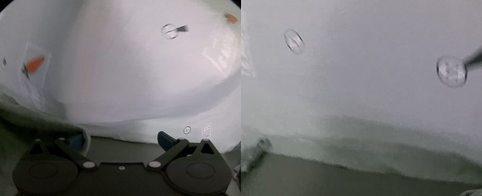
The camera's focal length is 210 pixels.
[request] If I'm looking through this camera, how far away is the spot at pixel (369, 83)? No need to be exact.
[reply] About 287 mm.
[request] Camera distance of the spot at pixel (280, 11)? No need to be exact.
[reply] About 293 mm.
[request] What's the depth of the spot at pixel (390, 93) in this frame? No need to be exact.
[reply] About 280 mm.
[request] The spot at pixel (302, 20) closer than the spot at pixel (474, 67)? (Y/N)
[reply] N.
[request] What is the distance between the camera and the spot at pixel (342, 173)? No need to be exact.
[reply] About 290 mm.
[request] depth of the spot at pixel (433, 154)
No need to be exact.
[reply] About 277 mm.
